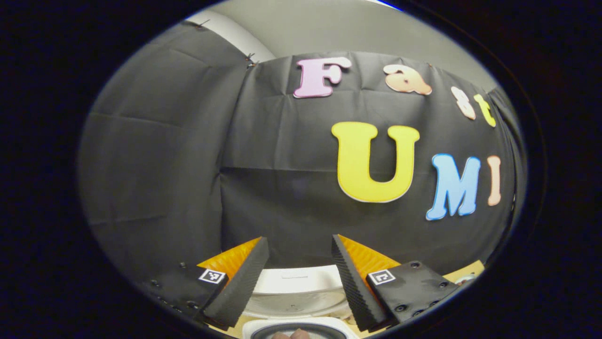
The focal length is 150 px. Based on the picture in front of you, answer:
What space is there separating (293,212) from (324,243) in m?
0.195

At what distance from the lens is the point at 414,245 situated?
42.5 cm

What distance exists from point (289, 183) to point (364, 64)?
81.8cm

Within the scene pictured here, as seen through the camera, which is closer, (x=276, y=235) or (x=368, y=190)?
(x=368, y=190)

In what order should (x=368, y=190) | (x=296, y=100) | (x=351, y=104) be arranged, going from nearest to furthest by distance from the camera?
(x=368, y=190) → (x=351, y=104) → (x=296, y=100)

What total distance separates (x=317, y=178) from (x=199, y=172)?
516mm

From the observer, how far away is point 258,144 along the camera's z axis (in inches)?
26.39

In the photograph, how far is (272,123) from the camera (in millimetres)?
666

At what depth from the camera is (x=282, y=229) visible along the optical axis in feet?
1.923

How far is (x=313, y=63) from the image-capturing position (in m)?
0.657

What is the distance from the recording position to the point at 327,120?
591 mm

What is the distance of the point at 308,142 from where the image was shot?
1.977 feet

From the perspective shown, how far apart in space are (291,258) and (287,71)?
1.126 metres

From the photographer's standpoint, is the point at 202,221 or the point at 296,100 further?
the point at 296,100

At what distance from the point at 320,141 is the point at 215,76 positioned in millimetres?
703

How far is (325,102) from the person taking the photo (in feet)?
1.988

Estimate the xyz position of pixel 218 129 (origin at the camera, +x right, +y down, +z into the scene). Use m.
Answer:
(-0.419, -0.239, 0.650)

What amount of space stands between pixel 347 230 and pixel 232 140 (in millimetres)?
716

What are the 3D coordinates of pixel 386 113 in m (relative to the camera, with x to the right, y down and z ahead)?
(0.357, -0.274, 0.517)

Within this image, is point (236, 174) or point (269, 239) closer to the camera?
point (269, 239)

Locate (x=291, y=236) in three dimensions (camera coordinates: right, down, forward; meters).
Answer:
(-0.043, 0.311, 0.574)

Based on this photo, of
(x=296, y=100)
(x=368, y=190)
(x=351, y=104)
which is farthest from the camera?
(x=296, y=100)

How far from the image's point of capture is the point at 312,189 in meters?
0.575
